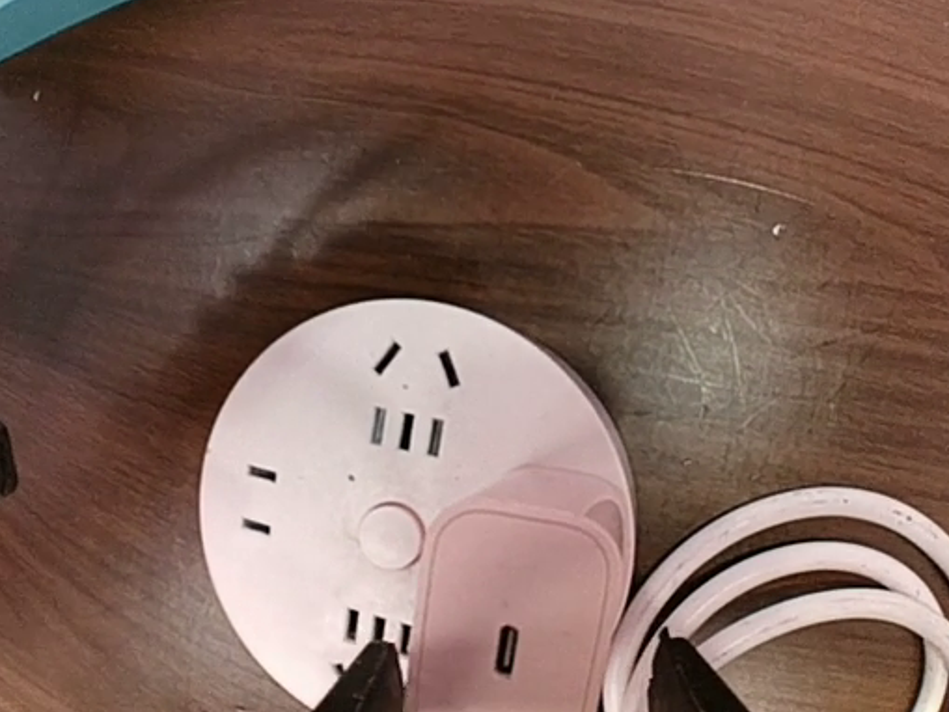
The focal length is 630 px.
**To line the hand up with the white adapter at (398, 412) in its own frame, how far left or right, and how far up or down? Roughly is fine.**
left: 3 centimetres, then up: 2 centimetres

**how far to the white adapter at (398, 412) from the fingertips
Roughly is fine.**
~6 centimetres

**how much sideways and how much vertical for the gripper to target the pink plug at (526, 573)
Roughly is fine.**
left: 0 centimetres, then up: 3 centimetres

